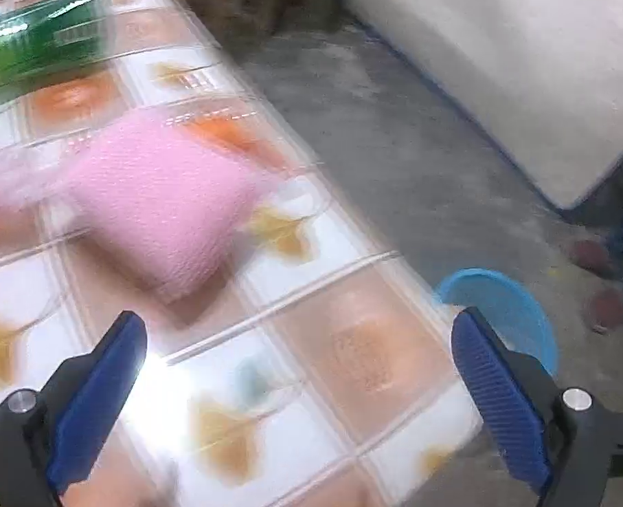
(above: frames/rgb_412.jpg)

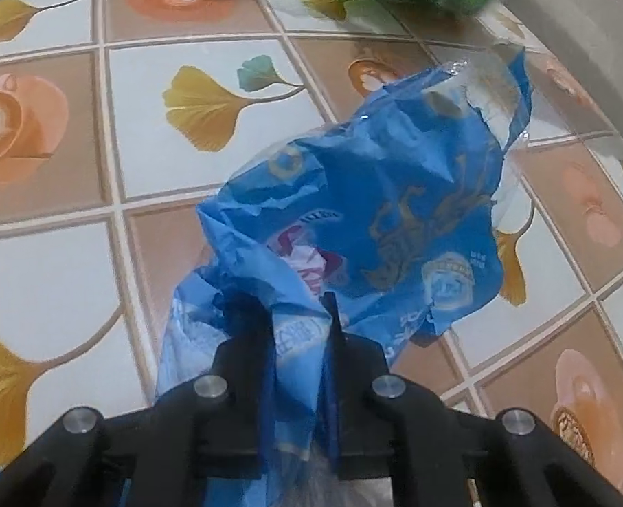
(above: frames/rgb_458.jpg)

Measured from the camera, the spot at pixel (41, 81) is 14.7 cm away.
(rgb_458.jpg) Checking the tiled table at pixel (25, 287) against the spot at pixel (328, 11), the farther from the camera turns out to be the spot at pixel (328, 11).
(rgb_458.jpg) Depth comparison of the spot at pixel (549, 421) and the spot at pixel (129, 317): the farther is the spot at pixel (549, 421).
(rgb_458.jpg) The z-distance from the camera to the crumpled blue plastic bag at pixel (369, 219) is 10.7 cm.
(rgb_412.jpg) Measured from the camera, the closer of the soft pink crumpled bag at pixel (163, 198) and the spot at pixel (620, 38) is the soft pink crumpled bag at pixel (163, 198).
